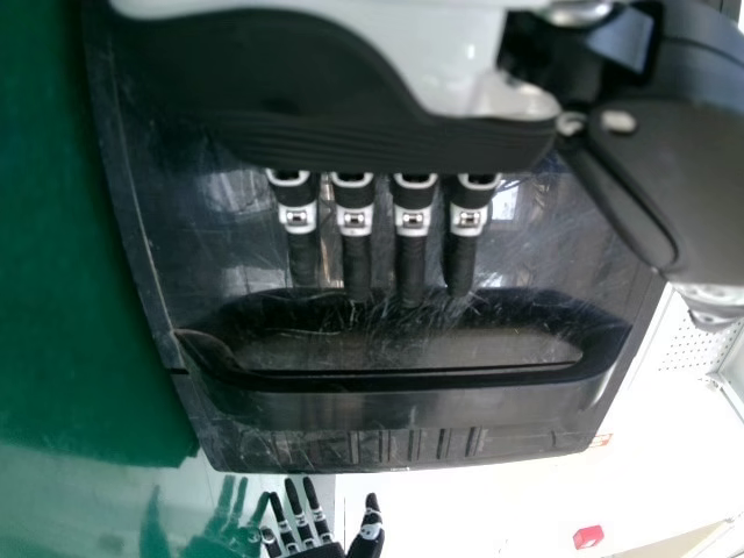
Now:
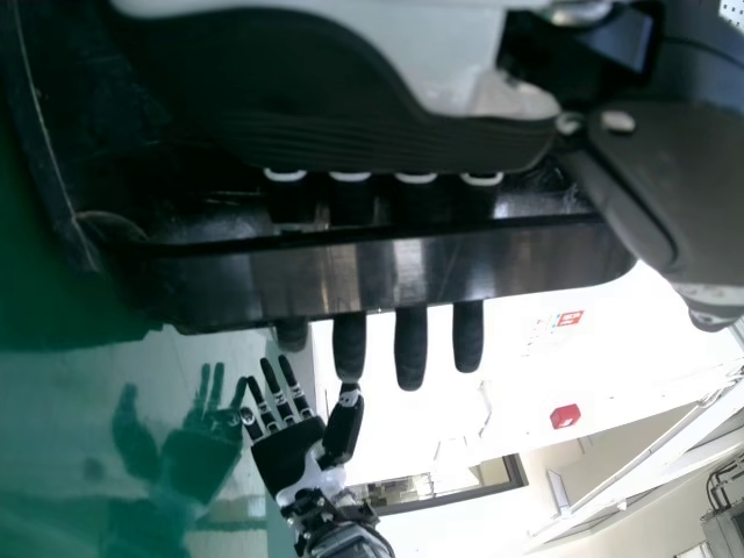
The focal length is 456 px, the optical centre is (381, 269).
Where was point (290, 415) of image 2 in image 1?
[309, 538]
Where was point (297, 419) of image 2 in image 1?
[316, 542]
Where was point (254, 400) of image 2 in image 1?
[275, 518]
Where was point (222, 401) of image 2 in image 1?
[244, 514]
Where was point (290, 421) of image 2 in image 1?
[309, 544]
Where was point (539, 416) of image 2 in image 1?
[562, 537]
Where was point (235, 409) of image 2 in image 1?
[256, 526]
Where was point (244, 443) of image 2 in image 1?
[260, 553]
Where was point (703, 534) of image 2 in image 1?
out of view
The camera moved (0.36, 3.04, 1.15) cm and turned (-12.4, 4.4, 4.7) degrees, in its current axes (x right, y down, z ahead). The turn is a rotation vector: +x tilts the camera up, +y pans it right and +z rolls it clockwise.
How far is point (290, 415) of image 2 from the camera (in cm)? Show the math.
Same point in image 1: (309, 538)
Lens distortion: too large to triangulate
Depth: about 39.7 cm
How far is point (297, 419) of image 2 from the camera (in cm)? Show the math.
Same point in image 1: (316, 542)
Lens distortion: too large to triangulate
Depth: about 39.4 cm
